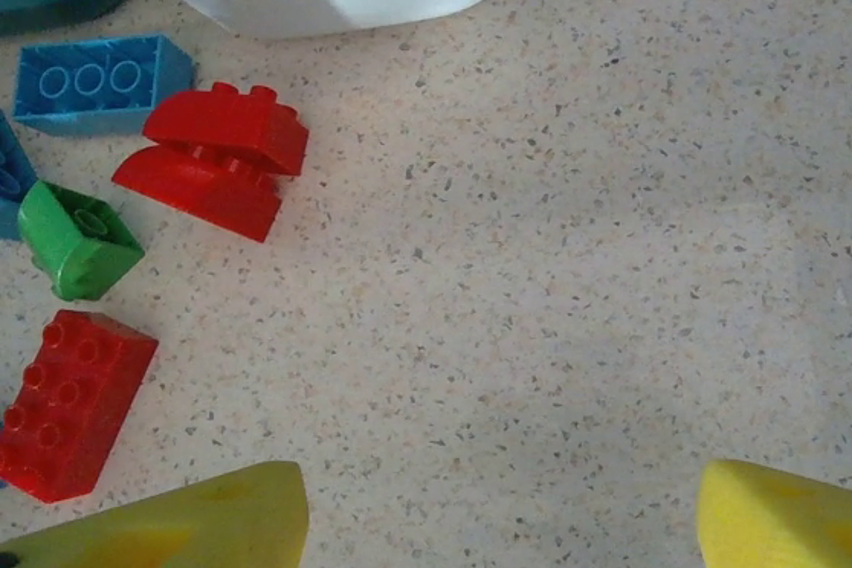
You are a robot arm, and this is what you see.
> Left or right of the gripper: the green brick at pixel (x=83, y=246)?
left
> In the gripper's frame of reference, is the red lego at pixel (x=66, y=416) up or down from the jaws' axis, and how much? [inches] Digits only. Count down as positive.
2.8
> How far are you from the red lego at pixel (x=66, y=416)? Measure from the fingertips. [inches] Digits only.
7.8
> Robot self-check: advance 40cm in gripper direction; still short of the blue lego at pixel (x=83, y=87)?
no
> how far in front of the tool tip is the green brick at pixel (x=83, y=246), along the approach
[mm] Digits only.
126
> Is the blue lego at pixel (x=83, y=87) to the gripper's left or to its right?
left
